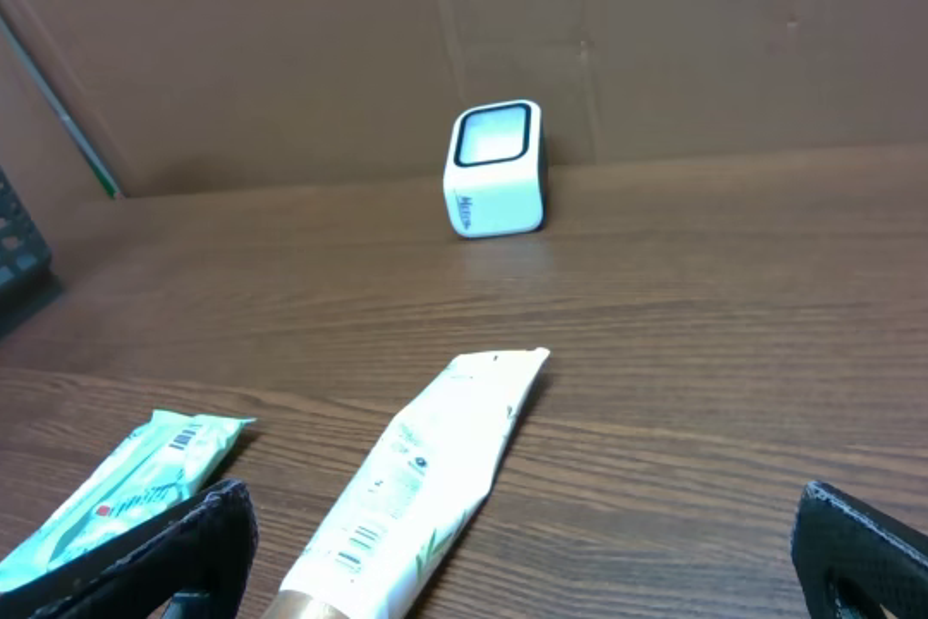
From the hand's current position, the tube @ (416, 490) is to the left.
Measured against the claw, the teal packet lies left.
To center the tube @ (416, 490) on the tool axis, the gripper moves 52 millimeters left and 123 millimeters down.
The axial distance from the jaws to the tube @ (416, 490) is 138 millimeters.
